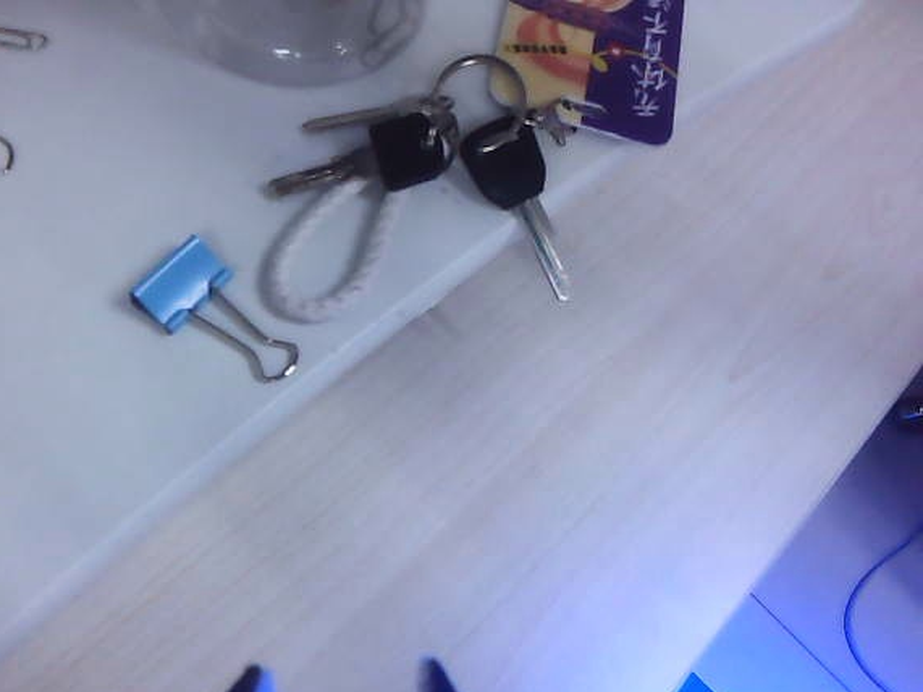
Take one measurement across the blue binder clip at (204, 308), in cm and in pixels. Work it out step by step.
Actual size ~ 4.5 cm
Endpoints: (161, 265), (276, 380)
Apparent size = sqrt((276 - 161)**2 + (380 - 265)**2) = 163 px
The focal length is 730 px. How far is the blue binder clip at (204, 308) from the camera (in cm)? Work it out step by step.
Depth = focal length * actual size / apparent size = 730 * 4.5 / 163 = 20.2 cm
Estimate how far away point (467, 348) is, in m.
0.293
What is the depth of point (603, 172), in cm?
26.2
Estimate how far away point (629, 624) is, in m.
0.265
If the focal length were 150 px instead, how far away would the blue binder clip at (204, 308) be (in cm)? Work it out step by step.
Depth = focal length * actual size / apparent size = 150 * 4.5 / 163 = 4.1 cm
